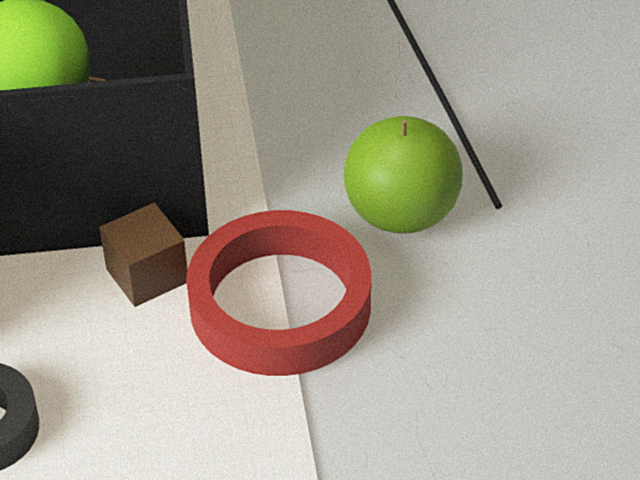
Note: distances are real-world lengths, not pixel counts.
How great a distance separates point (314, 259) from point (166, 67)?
188 millimetres

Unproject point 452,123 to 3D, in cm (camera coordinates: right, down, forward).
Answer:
(8.0, -7.1, 106.7)

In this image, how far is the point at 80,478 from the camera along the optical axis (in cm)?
89.1

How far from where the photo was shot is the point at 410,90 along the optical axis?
1.09m

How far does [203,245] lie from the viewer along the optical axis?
968mm

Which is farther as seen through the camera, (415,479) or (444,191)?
(444,191)

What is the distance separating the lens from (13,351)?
949mm

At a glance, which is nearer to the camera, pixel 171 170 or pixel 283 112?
pixel 171 170

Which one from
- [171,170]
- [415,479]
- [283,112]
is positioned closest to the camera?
[415,479]

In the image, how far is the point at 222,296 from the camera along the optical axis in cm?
97.4

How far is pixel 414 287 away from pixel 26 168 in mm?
223

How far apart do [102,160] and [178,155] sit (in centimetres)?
4.1

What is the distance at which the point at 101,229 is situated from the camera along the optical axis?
96.3 centimetres

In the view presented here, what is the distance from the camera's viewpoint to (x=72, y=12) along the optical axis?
44.93 inches

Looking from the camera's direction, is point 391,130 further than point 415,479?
Yes

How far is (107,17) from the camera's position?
113.7cm

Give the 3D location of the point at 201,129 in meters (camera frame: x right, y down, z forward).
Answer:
(-0.072, -0.067, 1.067)

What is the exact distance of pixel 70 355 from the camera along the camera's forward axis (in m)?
0.95

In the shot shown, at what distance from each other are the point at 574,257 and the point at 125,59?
0.32 metres

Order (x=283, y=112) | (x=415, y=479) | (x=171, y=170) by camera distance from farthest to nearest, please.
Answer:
(x=283, y=112)
(x=171, y=170)
(x=415, y=479)

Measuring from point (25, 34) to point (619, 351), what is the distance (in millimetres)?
366

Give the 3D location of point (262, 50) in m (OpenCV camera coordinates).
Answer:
(-0.037, -0.121, 1.120)

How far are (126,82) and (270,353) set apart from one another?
0.526ft
